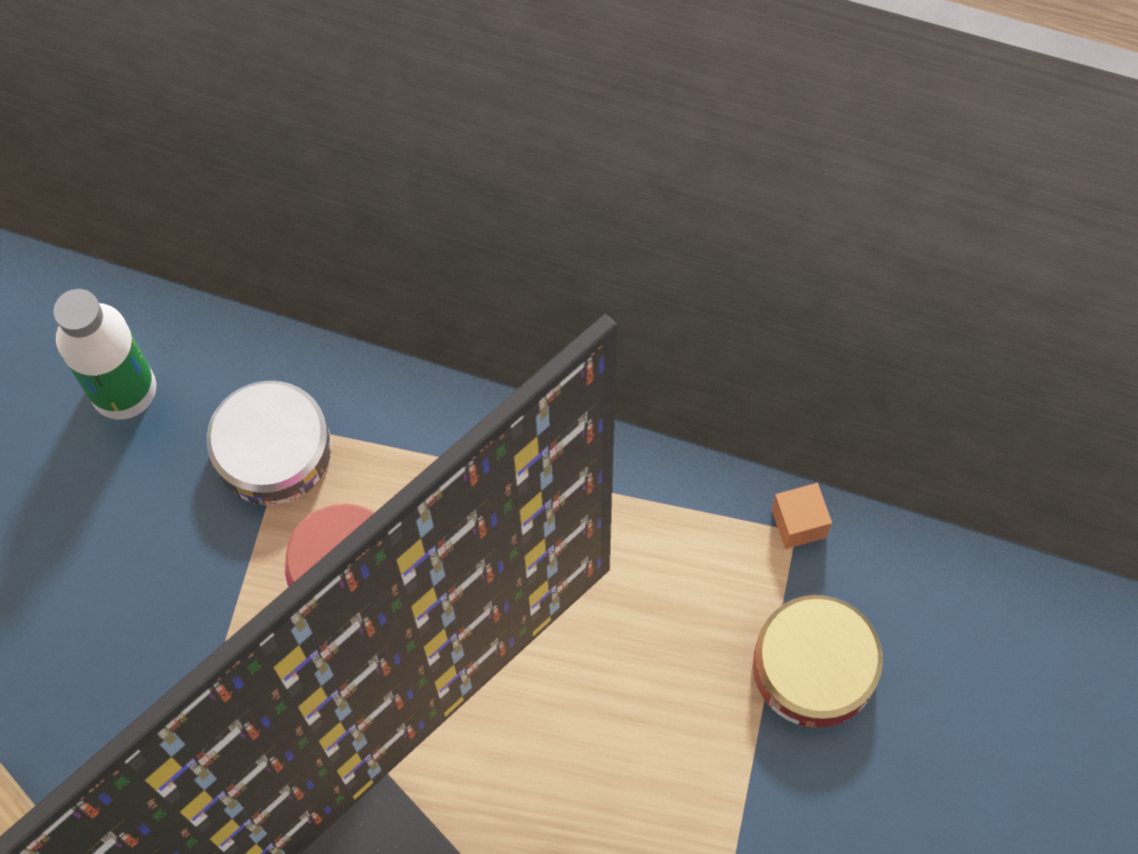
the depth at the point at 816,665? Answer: 1.22 metres
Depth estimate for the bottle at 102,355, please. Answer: 1.24 metres
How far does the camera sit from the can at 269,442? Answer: 1.28 metres
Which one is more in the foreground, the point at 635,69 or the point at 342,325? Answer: the point at 635,69
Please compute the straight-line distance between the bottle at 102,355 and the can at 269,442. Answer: 0.13 metres
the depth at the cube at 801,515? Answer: 1.26 metres
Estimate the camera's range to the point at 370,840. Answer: 1.20 metres
